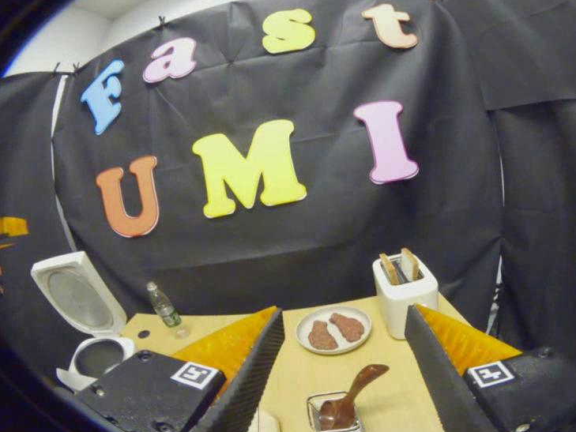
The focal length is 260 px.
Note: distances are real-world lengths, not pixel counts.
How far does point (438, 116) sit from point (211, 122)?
0.823 metres

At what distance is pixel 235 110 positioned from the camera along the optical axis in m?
0.821

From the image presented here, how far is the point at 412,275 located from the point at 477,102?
797 mm

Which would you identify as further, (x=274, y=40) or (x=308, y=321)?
(x=274, y=40)

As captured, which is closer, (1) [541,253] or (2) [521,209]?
(1) [541,253]

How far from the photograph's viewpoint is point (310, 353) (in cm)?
55.3

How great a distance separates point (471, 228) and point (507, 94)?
61.1 cm

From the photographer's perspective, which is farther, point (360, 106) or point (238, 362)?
point (360, 106)

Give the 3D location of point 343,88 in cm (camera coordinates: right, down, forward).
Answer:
(17.1, -50.8, 76.9)

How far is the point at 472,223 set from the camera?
0.771 metres

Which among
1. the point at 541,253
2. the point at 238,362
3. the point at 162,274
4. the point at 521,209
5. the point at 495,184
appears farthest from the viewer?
the point at 162,274

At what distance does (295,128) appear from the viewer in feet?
2.670

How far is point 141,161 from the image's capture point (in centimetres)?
84.3

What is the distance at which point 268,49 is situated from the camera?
2.549 ft

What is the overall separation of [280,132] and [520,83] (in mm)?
881

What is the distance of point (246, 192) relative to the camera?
0.855 meters

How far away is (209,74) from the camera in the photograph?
802 millimetres

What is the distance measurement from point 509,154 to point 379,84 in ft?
1.847

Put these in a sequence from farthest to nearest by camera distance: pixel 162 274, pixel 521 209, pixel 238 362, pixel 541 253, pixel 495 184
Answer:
pixel 162 274 > pixel 495 184 > pixel 521 209 > pixel 541 253 > pixel 238 362

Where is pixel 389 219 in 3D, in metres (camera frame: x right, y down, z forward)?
(0.341, 0.016, 0.814)

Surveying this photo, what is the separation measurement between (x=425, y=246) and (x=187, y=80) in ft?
3.823

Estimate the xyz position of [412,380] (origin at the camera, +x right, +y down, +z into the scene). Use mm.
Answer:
(227, 386, 366)

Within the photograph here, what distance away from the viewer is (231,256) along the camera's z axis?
0.877 m
